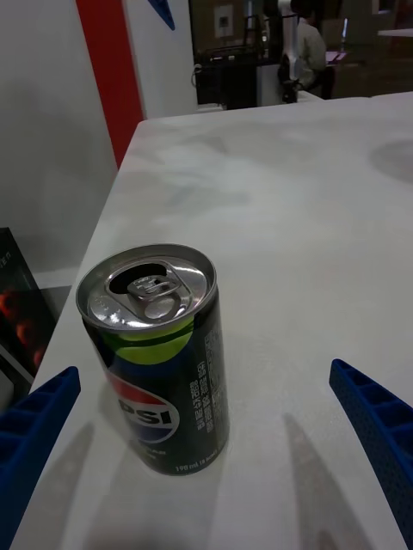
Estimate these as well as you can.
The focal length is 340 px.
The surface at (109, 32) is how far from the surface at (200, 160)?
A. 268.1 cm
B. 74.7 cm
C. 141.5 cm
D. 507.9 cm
B

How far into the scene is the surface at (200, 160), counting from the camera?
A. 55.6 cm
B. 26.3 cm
A

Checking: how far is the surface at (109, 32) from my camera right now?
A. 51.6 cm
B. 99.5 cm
B

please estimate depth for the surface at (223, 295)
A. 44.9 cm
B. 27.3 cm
B

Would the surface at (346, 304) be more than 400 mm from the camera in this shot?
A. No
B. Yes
A

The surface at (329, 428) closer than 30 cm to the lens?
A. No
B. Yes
B

